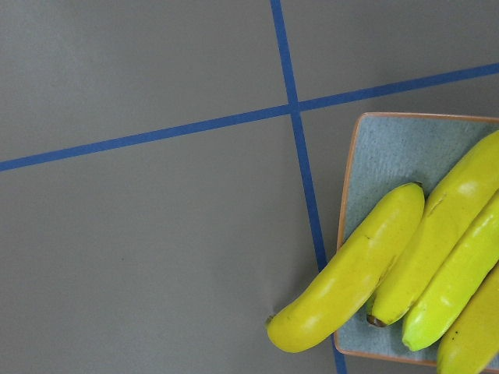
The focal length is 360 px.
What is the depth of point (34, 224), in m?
0.407
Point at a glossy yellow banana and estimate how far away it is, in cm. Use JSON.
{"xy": [473, 256], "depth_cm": 29.5}
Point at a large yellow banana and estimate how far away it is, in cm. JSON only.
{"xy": [341, 287], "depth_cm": 30.5}
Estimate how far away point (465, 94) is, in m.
0.366
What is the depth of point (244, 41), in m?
0.385
